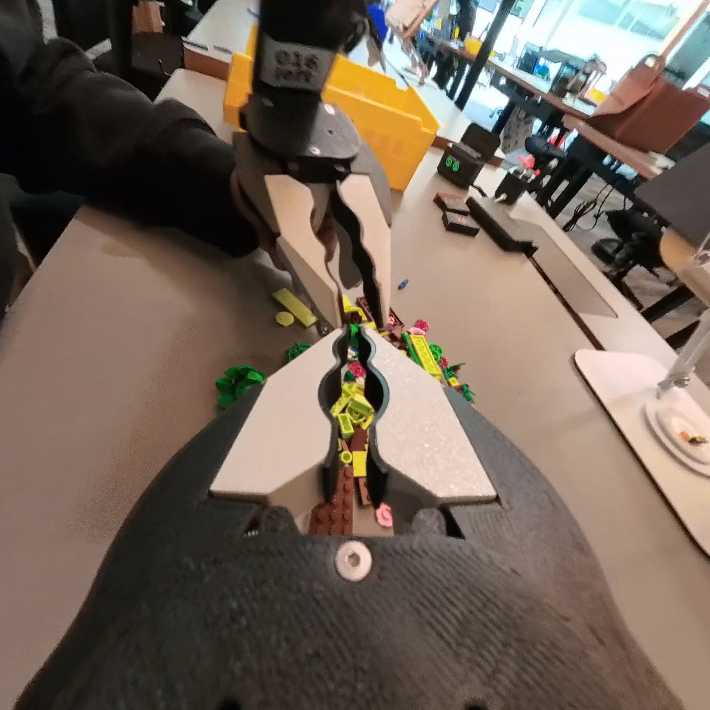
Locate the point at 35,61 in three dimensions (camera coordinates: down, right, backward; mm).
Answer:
(-227, -248, -231)

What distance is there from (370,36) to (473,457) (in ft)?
4.152

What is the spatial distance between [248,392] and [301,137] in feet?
0.559

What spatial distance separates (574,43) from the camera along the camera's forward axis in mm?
4449

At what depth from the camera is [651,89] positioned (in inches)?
59.46

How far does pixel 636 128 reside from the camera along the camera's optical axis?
63.61 inches

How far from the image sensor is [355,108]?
15.56 inches

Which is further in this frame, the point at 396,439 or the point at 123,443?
the point at 123,443

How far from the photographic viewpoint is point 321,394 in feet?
0.301

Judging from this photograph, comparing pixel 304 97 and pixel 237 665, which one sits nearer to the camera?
pixel 237 665

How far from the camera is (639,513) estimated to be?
0.833 feet

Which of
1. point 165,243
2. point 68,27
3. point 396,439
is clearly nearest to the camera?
point 396,439

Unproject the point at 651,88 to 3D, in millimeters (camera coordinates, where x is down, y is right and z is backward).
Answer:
(-1352, 1506, -1511)

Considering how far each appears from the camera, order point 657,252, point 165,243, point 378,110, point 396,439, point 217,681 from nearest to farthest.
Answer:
point 217,681 → point 396,439 → point 165,243 → point 378,110 → point 657,252

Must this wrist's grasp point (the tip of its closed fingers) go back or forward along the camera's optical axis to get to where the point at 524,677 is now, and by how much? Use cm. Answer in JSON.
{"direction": "back", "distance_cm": 11.4}

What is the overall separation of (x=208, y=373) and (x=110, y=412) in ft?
0.195

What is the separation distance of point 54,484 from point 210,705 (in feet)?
0.605

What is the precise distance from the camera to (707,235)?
25.7 cm

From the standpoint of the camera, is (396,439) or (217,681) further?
(396,439)

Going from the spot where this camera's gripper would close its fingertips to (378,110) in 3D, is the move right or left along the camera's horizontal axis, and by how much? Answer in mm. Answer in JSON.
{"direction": "right", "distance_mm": 32}

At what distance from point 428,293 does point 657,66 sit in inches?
89.28

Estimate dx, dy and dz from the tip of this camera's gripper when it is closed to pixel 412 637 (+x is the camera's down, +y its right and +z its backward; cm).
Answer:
(5.4, 0.8, 11.1)

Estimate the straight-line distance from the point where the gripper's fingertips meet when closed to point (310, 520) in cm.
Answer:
11.6

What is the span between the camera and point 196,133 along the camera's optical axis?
0.261 meters

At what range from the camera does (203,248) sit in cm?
29.4

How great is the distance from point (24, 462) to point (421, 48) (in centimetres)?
537.4

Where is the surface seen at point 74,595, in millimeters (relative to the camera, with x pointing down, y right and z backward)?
(109, -127, -135)
